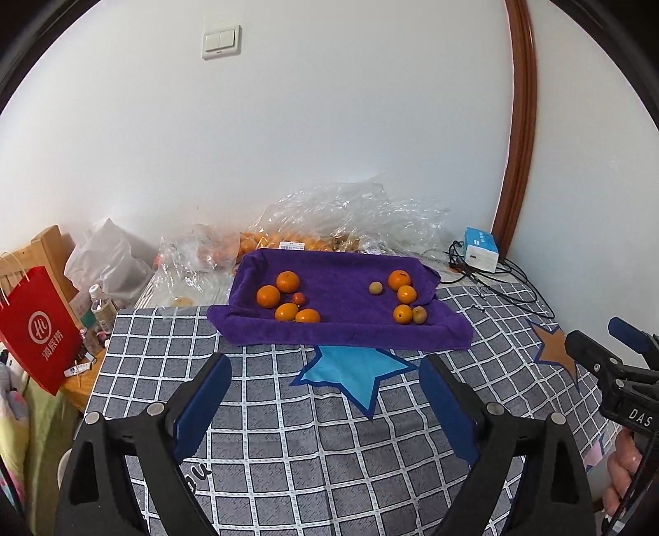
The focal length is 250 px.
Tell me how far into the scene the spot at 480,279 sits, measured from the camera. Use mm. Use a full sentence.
The camera is separated from the spot at 480,279 by 522 millimeters.
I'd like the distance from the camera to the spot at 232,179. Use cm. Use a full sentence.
The spot at 232,179 appears at a camera distance of 53.3 centimeters.
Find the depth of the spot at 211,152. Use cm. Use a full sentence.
Seen from the camera, the spot at 211,152 lies at a depth of 48.7 centimeters.
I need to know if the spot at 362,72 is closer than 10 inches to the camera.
no
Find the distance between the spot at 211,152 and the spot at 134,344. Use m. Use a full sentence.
The spot at 211,152 and the spot at 134,344 are 0.440 meters apart.
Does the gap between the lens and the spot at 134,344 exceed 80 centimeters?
no
